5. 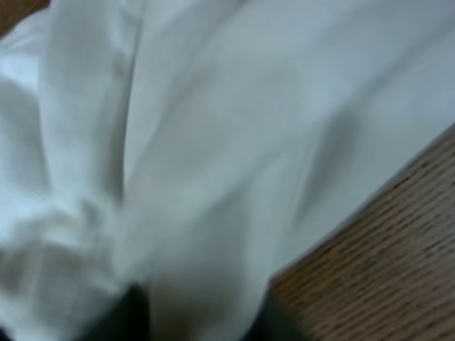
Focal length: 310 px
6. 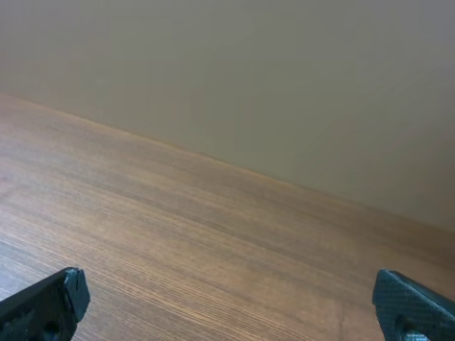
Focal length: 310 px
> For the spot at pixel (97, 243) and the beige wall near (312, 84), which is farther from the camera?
the beige wall near (312, 84)
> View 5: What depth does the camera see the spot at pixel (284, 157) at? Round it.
4 inches
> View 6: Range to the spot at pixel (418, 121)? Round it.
20 inches
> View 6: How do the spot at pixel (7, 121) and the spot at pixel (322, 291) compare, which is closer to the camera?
the spot at pixel (322, 291)
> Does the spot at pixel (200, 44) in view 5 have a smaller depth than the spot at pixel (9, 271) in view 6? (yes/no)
yes
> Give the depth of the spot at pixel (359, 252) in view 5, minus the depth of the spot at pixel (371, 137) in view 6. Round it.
-18 inches
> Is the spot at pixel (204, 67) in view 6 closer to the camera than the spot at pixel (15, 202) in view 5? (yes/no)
no
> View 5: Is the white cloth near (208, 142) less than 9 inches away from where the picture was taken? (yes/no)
yes
